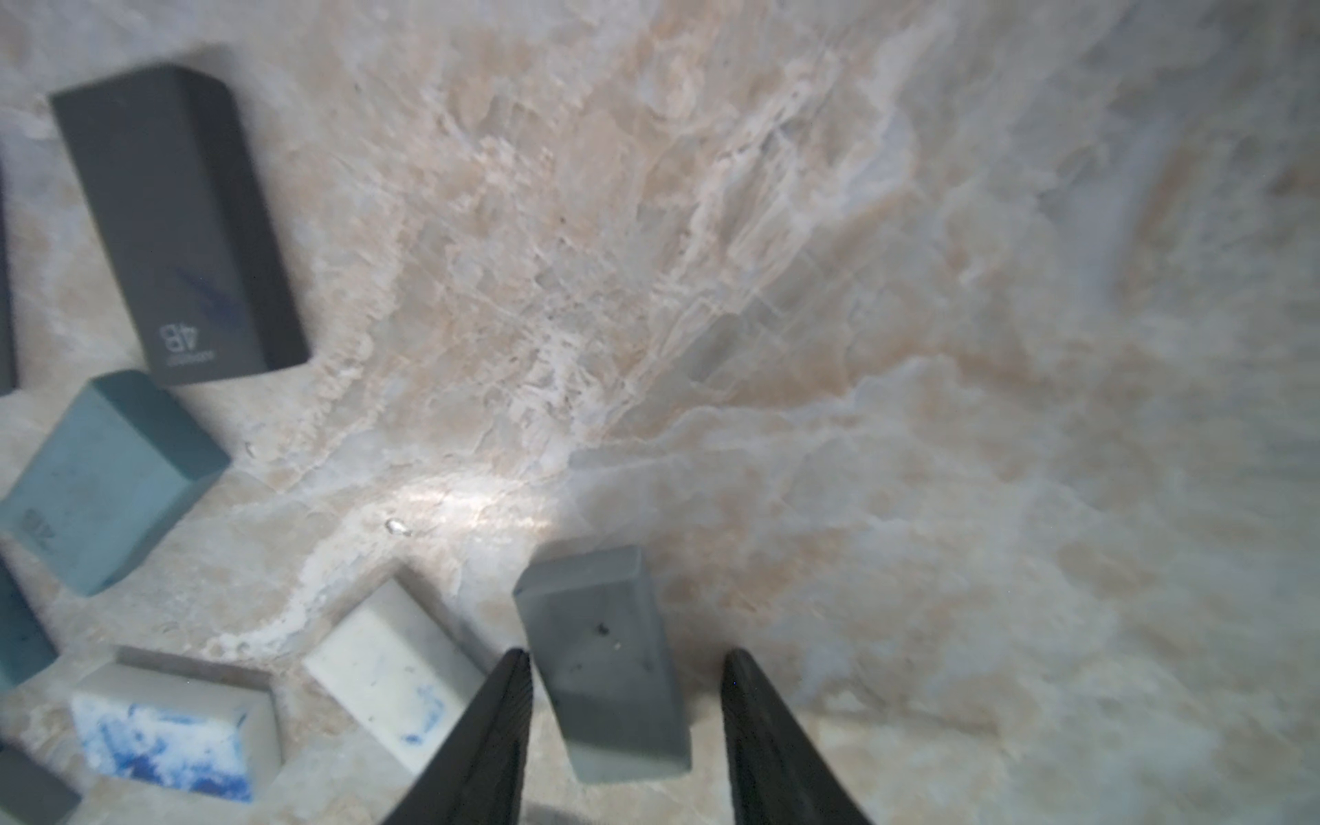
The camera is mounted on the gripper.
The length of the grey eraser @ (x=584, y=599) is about 0.045 meters.
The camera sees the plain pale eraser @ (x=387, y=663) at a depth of 0.095 meters.
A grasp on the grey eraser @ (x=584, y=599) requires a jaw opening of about 0.025 meters.
